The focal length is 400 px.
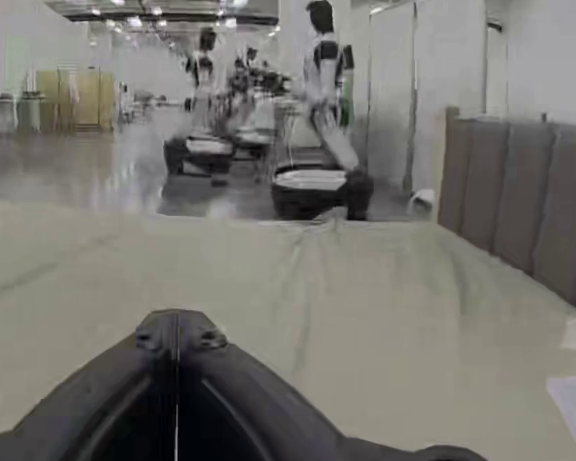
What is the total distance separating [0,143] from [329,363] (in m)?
6.766

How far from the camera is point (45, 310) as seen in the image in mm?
563

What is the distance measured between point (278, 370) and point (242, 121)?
495.8 cm

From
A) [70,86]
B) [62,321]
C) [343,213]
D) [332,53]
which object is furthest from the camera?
[70,86]

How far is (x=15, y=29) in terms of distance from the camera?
5602mm

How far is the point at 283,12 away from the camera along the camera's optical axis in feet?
18.458

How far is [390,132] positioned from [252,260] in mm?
3307

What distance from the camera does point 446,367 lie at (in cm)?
56.4

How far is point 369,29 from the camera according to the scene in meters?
4.109

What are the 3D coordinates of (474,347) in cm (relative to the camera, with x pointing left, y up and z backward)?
(-31.2, -20.0, -61.1)

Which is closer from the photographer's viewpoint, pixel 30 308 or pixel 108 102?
pixel 30 308

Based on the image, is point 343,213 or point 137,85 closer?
point 343,213

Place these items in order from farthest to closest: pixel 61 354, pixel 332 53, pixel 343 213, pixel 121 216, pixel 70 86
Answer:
pixel 70 86
pixel 343 213
pixel 332 53
pixel 121 216
pixel 61 354

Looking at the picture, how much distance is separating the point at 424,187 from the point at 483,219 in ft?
7.824

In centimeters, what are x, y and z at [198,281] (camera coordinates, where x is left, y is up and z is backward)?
(17.4, -10.5, -77.7)

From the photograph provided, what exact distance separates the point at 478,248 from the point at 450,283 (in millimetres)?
285

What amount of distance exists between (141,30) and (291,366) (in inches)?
320.52

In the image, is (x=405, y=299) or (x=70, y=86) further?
(x=70, y=86)

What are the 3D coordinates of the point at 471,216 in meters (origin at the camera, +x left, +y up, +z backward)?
(-0.536, 0.018, -1.099)

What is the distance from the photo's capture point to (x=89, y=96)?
22.162 feet

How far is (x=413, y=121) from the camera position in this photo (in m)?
3.416

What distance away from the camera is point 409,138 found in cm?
351.8

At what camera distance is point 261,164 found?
15.848ft
